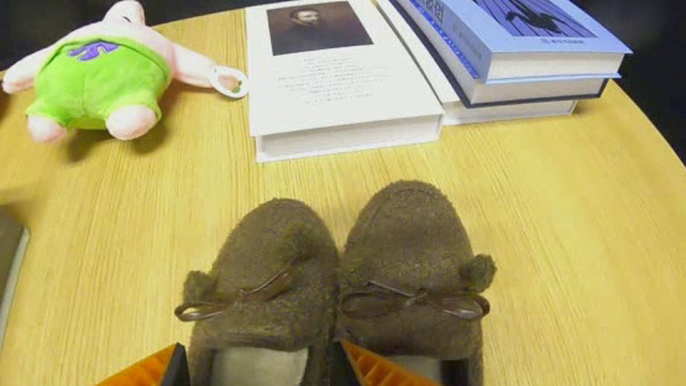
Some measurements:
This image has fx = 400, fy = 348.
**What distance is the point at (x=356, y=187) from the camera at?
(A) 203 millimetres
(B) 120 millimetres
(C) 343 millimetres**
C

**In this picture, how far from the camera is the point at (x=431, y=330)?
(A) 77 millimetres
(B) 169 millimetres**
B

**How far is the point at (x=451, y=298) from the point at (x=502, y=41)?
(A) 488 millimetres
(B) 246 millimetres**
B

